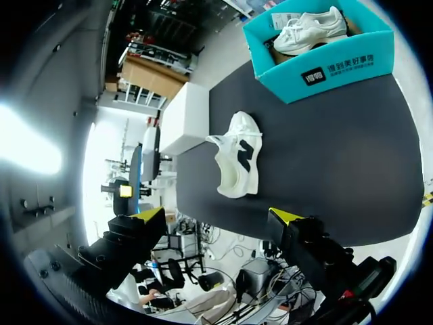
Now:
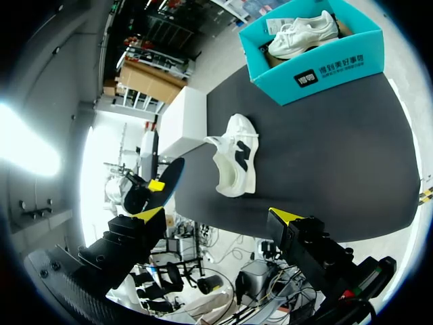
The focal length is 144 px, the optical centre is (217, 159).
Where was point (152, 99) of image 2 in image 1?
[155, 94]
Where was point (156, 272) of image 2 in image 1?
[157, 269]
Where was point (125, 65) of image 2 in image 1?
[127, 60]
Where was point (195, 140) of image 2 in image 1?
[197, 138]
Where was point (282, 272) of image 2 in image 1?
[283, 271]
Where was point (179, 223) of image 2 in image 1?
[181, 219]
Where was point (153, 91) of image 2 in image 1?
[156, 86]
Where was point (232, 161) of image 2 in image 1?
[234, 161]
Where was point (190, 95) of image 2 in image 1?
[192, 92]
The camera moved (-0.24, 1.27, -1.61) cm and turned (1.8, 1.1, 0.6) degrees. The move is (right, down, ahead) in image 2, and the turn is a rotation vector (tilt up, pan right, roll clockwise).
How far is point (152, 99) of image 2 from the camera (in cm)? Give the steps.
In image 1: (155, 94)
Lens distortion: too large to triangulate
Estimated depth ~ 465.2 cm
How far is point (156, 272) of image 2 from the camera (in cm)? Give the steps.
In image 1: (157, 269)
Lens distortion: too large to triangulate
Estimated depth ~ 130.5 cm
